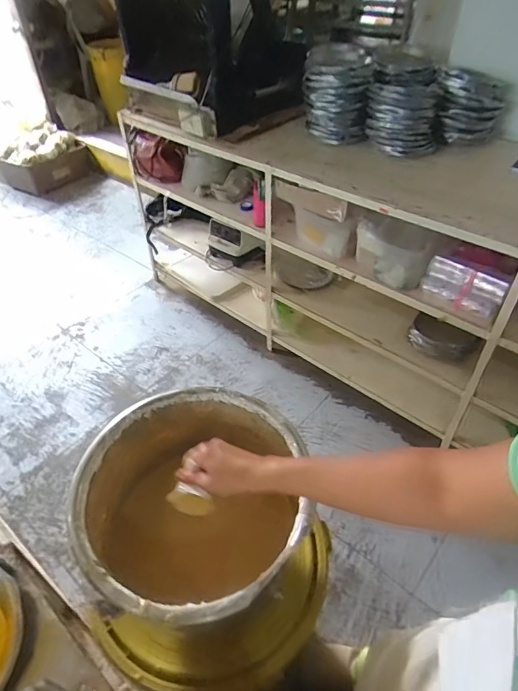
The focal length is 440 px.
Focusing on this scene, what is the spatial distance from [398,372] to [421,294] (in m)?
0.408

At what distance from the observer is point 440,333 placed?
1.384 meters

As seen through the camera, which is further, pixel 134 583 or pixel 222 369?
pixel 222 369

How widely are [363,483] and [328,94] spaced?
4.418 feet

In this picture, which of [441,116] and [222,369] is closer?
[441,116]

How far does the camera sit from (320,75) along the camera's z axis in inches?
55.71

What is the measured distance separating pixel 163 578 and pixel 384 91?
1448mm

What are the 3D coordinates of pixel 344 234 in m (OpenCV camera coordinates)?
(0.259, -0.334, 1.341)

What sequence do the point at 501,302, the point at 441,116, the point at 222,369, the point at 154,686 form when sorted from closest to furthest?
the point at 154,686
the point at 501,302
the point at 441,116
the point at 222,369

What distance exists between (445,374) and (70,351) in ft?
5.306

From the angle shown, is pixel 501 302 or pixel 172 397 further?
pixel 501 302

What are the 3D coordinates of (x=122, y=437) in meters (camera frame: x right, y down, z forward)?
(-0.225, 0.151, 0.729)

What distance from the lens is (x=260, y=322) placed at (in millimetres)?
1984

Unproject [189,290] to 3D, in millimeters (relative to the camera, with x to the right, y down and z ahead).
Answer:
(-353, -282, 2252)

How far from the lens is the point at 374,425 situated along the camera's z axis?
1.691 m

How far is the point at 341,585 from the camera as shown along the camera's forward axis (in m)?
1.304

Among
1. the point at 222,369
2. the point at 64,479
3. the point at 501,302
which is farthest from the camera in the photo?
the point at 222,369

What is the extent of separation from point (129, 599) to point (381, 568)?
100.2 cm

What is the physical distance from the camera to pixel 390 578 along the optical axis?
1.302 meters

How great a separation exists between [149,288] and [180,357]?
58.3 cm

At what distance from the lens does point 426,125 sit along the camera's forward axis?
1391 mm

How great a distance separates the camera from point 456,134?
1.462 meters

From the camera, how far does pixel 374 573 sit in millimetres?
1316
